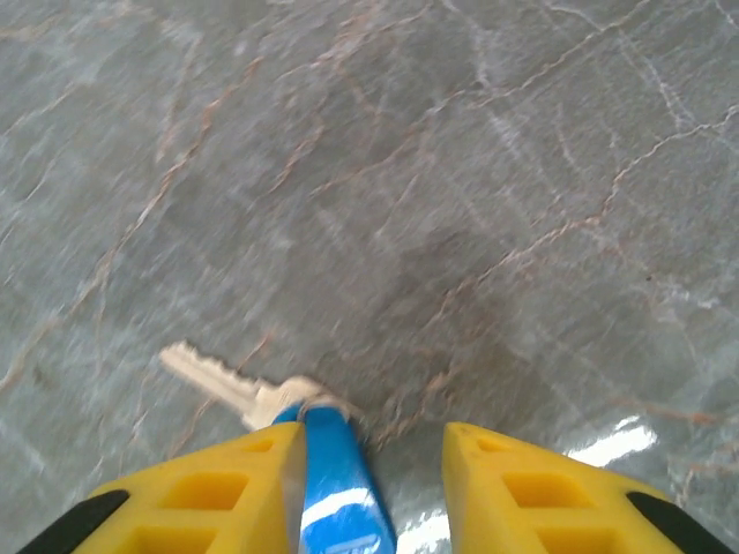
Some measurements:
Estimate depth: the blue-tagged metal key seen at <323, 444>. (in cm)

I'd say 10.8 centimeters.

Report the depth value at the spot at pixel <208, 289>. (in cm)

Somewhere near 11.9 centimeters.

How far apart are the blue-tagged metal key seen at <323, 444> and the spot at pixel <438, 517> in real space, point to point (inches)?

Best guess: 1.3 inches.

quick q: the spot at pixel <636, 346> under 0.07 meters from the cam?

No.

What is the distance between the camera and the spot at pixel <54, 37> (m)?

About 0.127 meters.

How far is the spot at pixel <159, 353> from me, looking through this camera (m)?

The spot at pixel <159, 353> sits about 0.122 meters away.

